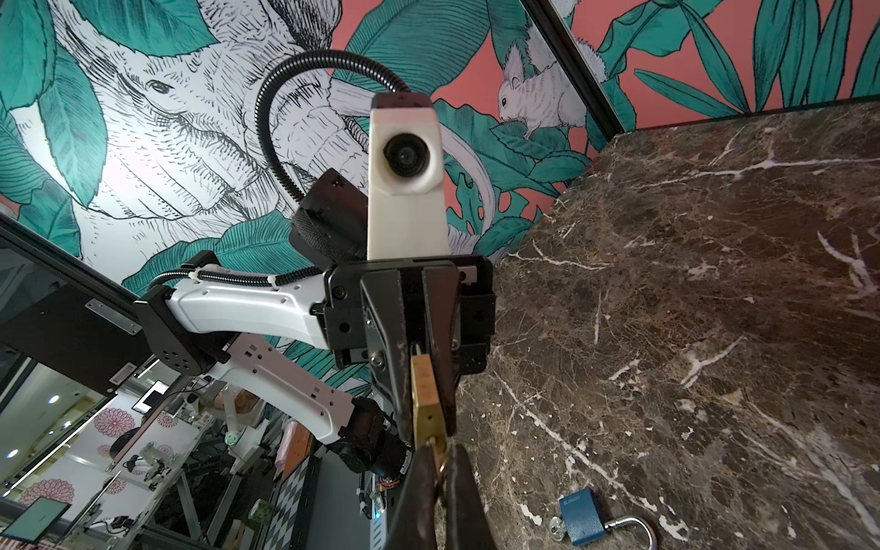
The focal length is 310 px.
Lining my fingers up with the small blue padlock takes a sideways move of 13.7 centimetres to the right.
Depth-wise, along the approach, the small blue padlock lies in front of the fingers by 10.2 centimetres.
